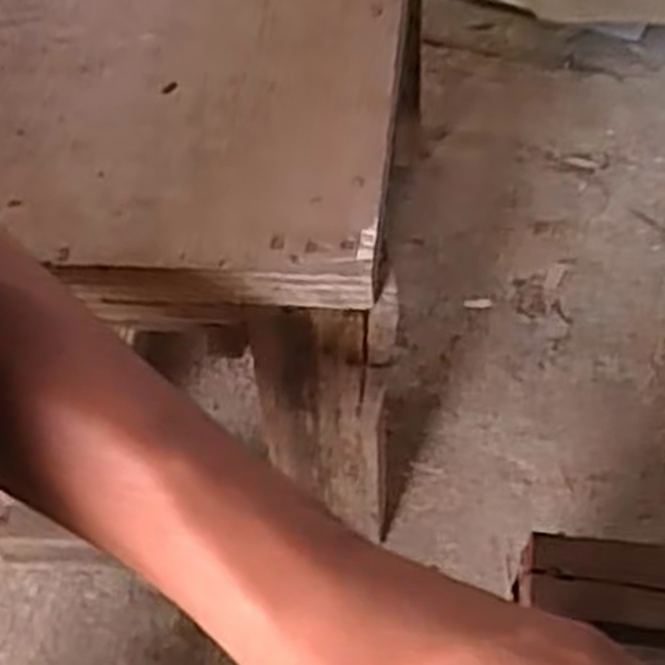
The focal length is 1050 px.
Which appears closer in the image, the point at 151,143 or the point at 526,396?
the point at 151,143

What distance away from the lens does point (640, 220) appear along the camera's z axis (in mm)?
685

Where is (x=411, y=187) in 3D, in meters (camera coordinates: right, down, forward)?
(0.053, -0.098, 0.709)

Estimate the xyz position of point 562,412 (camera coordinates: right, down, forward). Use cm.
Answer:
(13.2, 4.6, 59.9)

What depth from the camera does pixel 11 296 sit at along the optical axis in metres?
0.293

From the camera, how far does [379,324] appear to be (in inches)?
15.56

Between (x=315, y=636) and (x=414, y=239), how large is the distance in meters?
0.441

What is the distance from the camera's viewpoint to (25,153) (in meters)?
0.428

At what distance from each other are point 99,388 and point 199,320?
0.365ft

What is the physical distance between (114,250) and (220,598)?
156 mm

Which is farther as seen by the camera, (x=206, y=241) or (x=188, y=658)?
(x=188, y=658)

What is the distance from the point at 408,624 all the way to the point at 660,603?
0.132m

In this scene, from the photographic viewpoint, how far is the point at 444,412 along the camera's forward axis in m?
0.596

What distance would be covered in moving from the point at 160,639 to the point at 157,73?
0.892ft

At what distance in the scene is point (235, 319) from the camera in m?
0.399

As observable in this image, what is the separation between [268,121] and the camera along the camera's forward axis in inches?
16.90

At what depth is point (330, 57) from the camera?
1.478 ft

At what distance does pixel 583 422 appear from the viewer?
1.948ft

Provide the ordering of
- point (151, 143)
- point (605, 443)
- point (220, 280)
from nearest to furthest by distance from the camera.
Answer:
point (220, 280) → point (151, 143) → point (605, 443)

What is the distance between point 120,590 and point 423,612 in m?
0.302

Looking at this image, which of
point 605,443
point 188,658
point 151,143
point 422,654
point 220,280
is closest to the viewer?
point 422,654

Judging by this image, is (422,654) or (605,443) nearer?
(422,654)

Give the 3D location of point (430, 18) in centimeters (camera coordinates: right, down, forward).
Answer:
(7.7, -24.7, 82.2)
